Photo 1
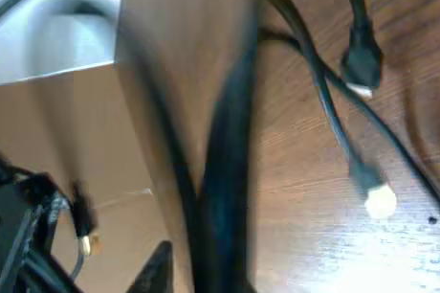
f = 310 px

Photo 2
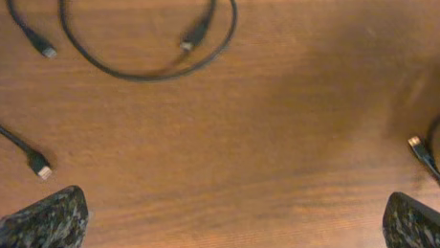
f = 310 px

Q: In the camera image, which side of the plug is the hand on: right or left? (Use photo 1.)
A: left
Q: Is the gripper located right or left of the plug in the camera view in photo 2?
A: right
